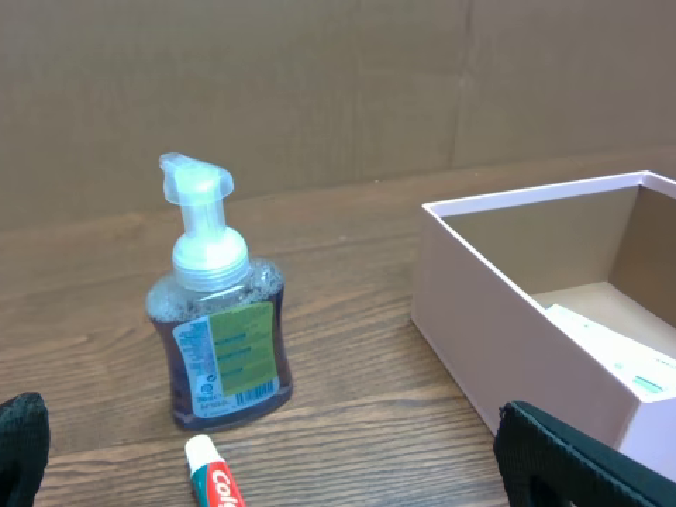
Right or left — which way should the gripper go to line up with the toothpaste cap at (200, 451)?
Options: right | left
left
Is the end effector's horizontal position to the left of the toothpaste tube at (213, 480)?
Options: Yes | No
No
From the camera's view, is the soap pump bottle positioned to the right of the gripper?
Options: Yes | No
No
